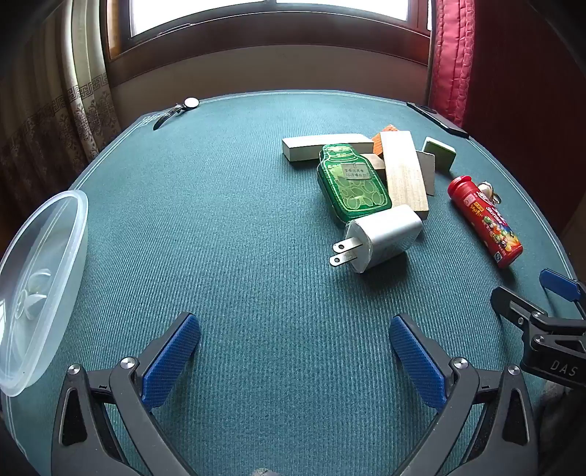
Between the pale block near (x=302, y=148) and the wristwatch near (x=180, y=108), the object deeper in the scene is the wristwatch.
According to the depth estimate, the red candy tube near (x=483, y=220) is 138 millimetres from the camera.
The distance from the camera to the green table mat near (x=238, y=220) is 161 millimetres.
